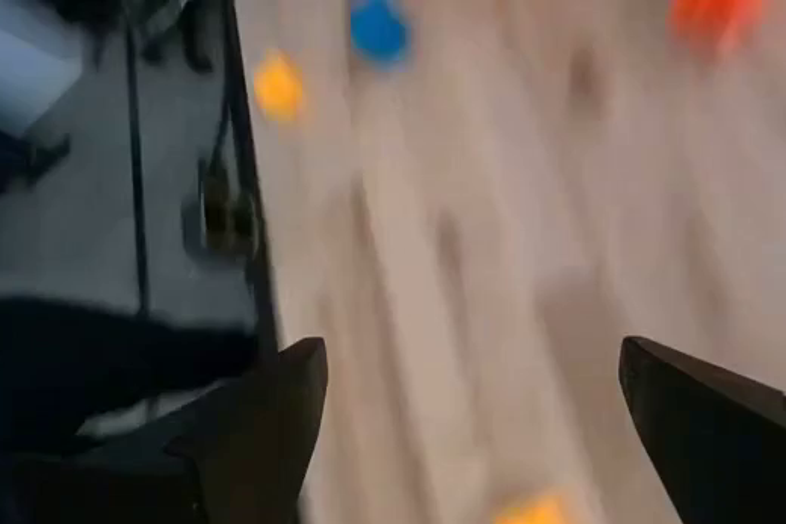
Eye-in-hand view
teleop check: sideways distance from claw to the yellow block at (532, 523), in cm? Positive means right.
3.9
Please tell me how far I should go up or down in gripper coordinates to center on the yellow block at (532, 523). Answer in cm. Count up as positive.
-14.7
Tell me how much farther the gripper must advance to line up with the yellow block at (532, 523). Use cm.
8.8
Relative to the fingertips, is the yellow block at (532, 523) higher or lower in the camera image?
lower
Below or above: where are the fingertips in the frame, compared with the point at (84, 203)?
below
